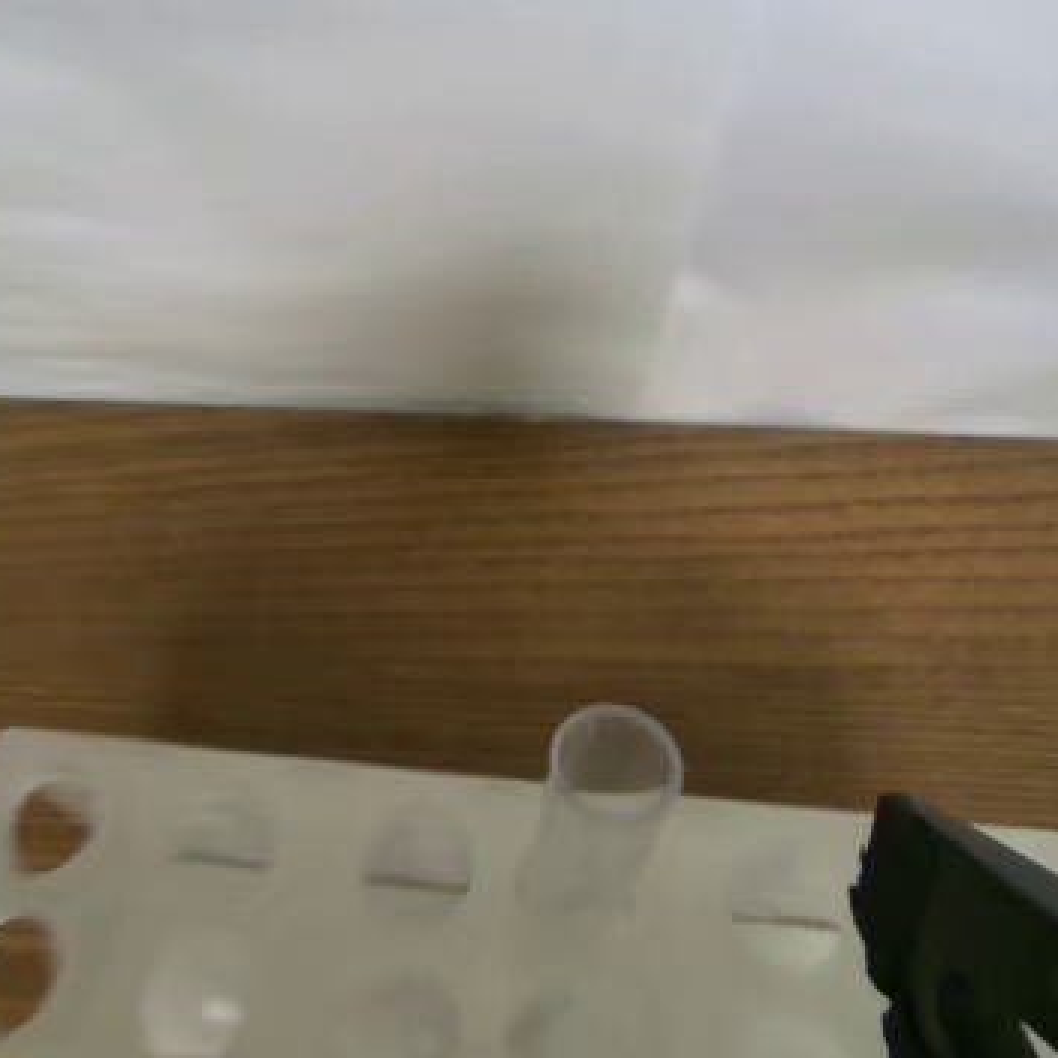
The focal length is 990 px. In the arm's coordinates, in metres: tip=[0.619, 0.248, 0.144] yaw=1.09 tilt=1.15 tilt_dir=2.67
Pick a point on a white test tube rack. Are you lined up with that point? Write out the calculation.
White test tube rack: at (333, 902)
Spot straight below the gripper: (433, 950)
Offset right in the image: about -0.016 m
Offset up in the image: about 0.007 m
Image right, in the arm's axes = (cos(yaw), sin(yaw)) = (cos(1.09), sin(1.09)) = (0.462, 0.887)
Image up, in the arm's axes = (-sin(yaw), cos(yaw)) = (-0.887, 0.462)
Move = offset right * image right + offset up * image up = -0.016 * (0.462, 0.887) + 0.007 * (-0.887, 0.462) = (-0.014, -0.011) m
Goal = tip + move = (0.619, 0.248) + (-0.014, -0.011) = (0.605, 0.237) m
Length of the move = sqrt((-0.014)^2 + (-0.011)^2) = 0.018 m
Lined up (within 0.02 m)? 0.018 < 0.02, so yes
